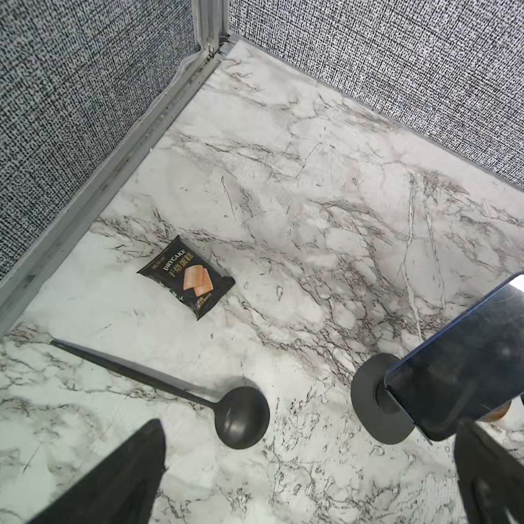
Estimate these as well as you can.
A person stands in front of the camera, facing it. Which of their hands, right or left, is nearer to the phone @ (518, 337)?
left
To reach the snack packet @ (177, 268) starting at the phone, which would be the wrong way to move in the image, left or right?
right
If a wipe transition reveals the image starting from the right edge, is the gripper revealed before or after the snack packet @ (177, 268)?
before
